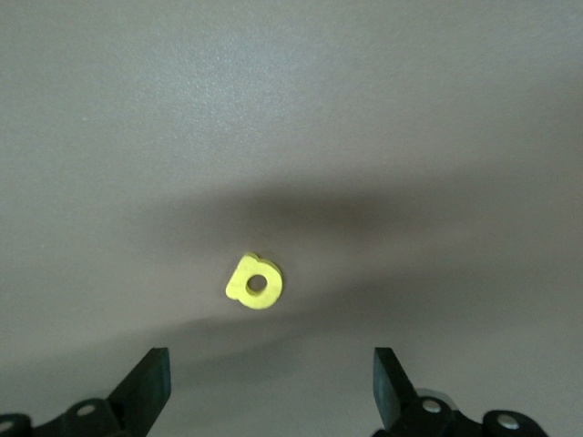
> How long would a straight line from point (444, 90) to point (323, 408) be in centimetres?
Best guess: 18.1 cm.
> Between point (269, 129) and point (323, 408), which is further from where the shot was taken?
The more distant is point (323, 408).
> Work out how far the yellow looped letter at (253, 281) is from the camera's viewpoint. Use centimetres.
I'd say 18.2 cm.
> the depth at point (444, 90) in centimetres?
It's roughly 16.7 cm from the lens.
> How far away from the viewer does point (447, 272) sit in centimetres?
Roughly 18.6 cm from the viewpoint.
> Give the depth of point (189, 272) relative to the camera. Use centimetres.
I'd say 18.1 cm.
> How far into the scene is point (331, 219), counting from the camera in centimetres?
I'd say 17.8 cm.
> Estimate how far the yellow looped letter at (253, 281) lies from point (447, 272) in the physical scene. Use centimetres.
approx 10.2 cm
